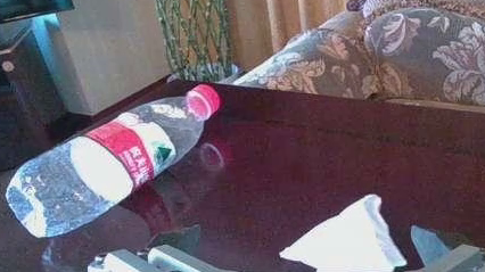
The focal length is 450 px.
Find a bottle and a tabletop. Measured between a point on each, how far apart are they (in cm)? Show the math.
Bottle: at (109, 171), depth ≈ 34.4 cm
Tabletop: at (473, 175), depth ≈ 33.9 cm
Difference across the image ≈ 27.9 cm
Depth difference = 34.4 − 33.9 = 0.5 cm
Distance = √(difference across the image² + depth difference²) = √(27.9² + 0.5²) = 27.9 cm
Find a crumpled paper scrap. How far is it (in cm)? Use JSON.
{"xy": [346, 239], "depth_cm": 26.6}
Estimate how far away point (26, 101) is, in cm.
194.5
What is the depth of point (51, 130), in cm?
214.3
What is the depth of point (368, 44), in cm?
139.6
